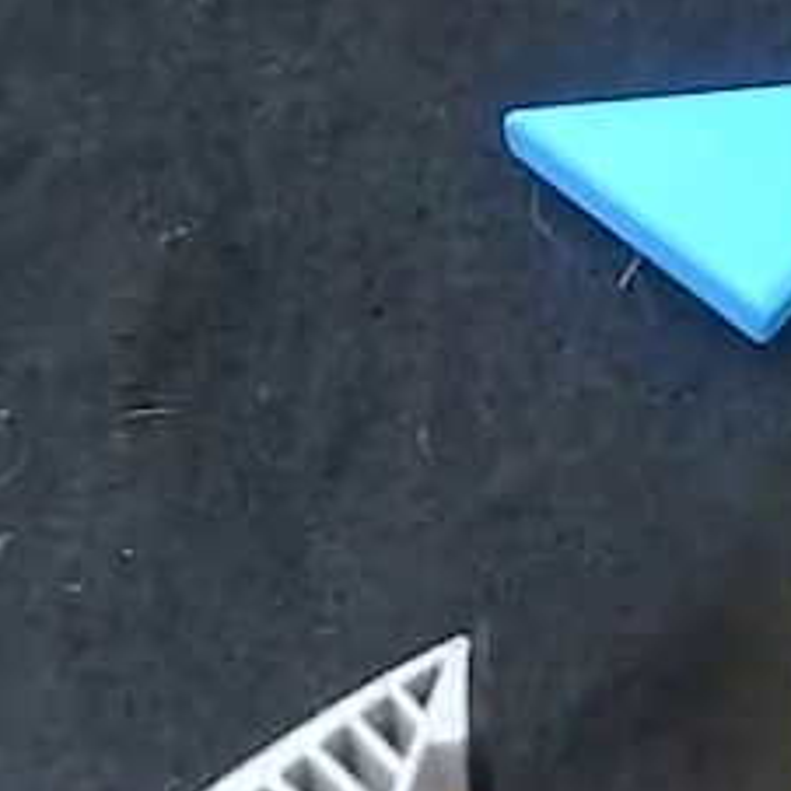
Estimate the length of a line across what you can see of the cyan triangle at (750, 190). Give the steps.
Physical span ~ 2.6 cm
Edges: (742, 90), (764, 341)
Apparent span = sqrt((764 - 742)**2 + (341 - 90)**2) = 252 px
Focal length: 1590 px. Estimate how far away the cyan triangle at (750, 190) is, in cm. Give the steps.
Depth = focal length * physical span / apparent span = 1590 * 2.6 / 252 = 16.4 cm
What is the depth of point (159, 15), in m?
0.175
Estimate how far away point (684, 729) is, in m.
0.150
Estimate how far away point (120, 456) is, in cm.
16.2
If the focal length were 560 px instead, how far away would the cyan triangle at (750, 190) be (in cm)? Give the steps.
Depth = focal length * physical span / apparent span = 560 * 2.6 / 252 = 5.8 cm
